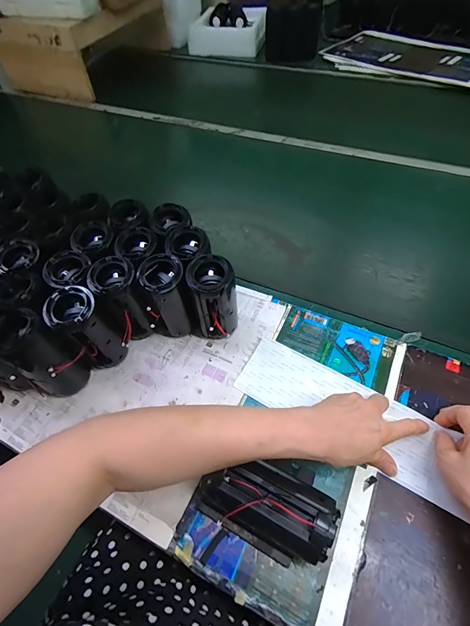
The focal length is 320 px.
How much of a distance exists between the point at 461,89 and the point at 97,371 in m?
1.469

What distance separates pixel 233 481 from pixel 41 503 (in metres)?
0.186

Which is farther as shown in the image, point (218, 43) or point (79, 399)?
point (218, 43)

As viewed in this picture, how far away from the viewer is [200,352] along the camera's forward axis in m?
0.508

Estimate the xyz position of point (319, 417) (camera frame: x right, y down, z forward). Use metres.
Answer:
(0.092, 0.114, 0.349)

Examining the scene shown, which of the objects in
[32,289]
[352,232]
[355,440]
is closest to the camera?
[355,440]

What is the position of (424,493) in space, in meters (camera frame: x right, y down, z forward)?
(0.224, 0.213, 0.377)

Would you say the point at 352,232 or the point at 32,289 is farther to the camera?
the point at 352,232

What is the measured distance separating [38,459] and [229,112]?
176.8 centimetres

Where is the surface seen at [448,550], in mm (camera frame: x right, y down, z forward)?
(231, 257, 345)

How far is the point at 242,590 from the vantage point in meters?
0.336

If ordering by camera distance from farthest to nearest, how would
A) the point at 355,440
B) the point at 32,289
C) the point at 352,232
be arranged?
the point at 352,232 → the point at 32,289 → the point at 355,440

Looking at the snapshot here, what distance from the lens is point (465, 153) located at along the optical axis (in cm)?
124.0

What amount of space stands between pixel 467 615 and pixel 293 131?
66.57 inches

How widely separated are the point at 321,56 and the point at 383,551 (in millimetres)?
1631

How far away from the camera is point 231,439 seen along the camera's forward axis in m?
0.313

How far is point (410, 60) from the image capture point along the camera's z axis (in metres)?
1.231

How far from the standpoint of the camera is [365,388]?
1.469ft

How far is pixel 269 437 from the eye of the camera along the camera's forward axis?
0.322 meters

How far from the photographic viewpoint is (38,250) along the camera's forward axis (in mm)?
470

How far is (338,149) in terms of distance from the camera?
0.872m

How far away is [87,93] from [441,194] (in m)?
1.239

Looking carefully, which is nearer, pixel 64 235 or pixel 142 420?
pixel 142 420
